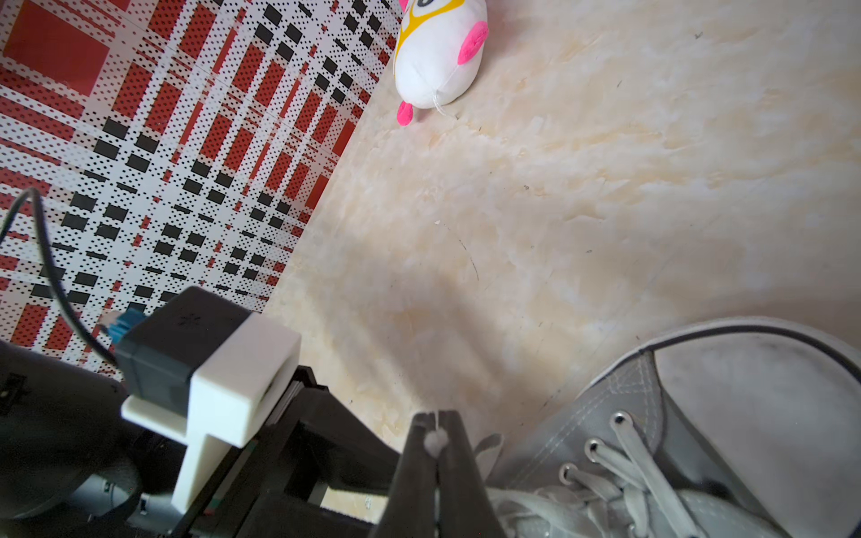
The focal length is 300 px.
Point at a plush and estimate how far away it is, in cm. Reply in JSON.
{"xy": [444, 27], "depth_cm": 29.4}
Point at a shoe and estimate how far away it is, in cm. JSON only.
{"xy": [706, 440], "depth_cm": 11.3}
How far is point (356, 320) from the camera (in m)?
0.36
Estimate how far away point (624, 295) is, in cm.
18.4
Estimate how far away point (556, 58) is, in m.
0.28
